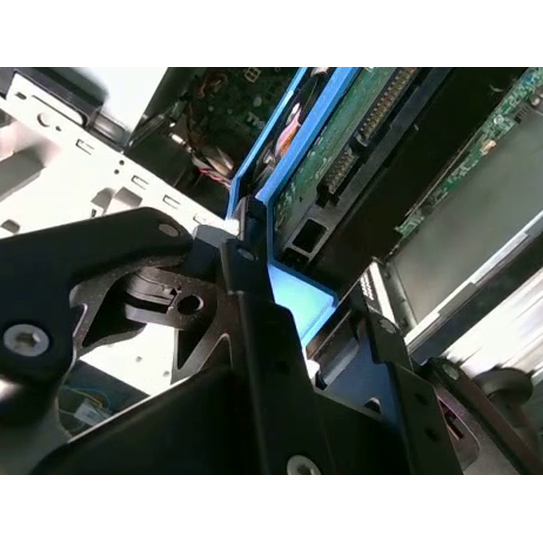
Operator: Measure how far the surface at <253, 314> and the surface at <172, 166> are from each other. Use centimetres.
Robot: 25.1
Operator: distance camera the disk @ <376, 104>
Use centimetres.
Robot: 11.5
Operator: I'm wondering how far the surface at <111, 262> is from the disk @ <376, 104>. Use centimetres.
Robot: 7.4
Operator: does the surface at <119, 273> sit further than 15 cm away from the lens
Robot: no
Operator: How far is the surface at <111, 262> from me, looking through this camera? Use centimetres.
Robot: 9.1
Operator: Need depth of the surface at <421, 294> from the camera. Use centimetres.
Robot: 39.3
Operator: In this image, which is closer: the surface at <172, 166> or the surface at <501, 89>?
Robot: surface at <501, 89>
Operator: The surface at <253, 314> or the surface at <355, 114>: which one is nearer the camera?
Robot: surface at <253, 314>
